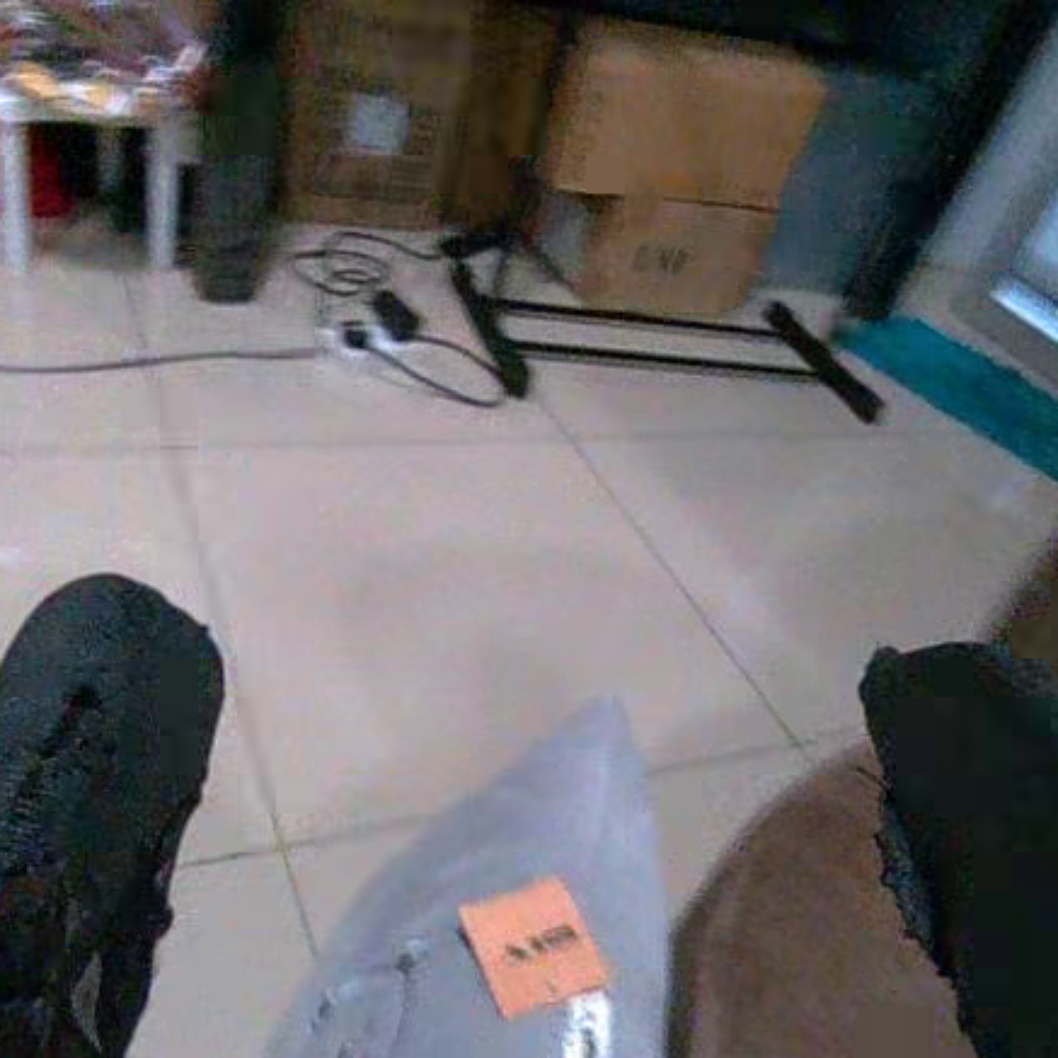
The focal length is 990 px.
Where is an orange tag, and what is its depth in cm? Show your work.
Position in the image: (531, 943)
Endpoints: (511, 894), (557, 1000)
Size in pixels = √((557 - 511)² + (1000 - 894)²) = 116 px
Physical size ≈ 4.3 cm
Distance = focal length × physical size / size in pixels = 990 × 4.3 / 116 = 36.7 cm
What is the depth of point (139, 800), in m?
0.077
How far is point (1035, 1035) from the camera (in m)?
0.073
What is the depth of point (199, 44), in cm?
123.1
